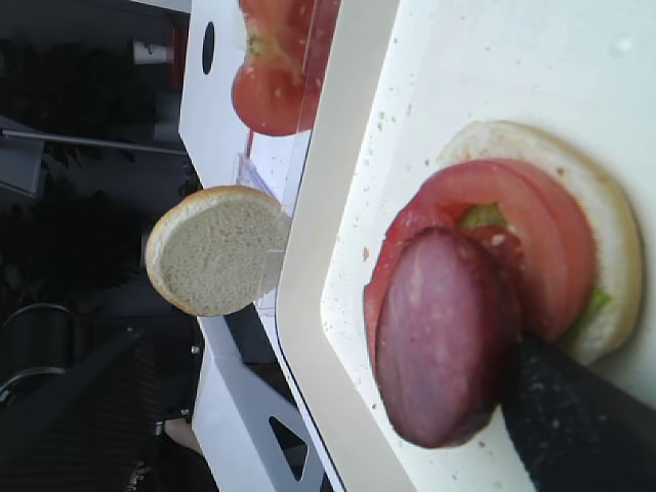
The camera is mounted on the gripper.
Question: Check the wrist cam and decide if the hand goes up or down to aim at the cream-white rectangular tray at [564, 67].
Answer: up

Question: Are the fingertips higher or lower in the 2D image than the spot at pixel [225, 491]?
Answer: higher

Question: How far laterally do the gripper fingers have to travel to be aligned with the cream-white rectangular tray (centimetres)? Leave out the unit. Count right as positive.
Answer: 6.7

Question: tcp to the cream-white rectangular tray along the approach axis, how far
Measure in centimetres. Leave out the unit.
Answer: 5.2

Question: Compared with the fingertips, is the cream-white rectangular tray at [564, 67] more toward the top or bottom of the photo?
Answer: top

